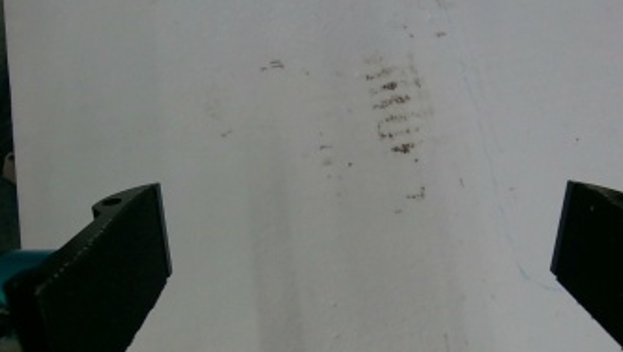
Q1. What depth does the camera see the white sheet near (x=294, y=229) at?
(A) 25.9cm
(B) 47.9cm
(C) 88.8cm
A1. A

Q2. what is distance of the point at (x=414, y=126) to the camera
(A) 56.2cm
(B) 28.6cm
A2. B

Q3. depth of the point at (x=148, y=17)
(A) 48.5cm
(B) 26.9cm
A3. B

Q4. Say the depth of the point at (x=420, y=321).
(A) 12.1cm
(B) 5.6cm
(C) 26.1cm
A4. C

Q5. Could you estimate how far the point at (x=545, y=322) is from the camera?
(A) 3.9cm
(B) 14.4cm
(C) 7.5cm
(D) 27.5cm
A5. D

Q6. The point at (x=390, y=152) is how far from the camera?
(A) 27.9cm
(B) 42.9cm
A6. A

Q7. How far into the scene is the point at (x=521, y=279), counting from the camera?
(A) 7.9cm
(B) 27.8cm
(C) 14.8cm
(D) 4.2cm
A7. B

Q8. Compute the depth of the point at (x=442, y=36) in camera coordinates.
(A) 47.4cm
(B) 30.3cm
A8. B

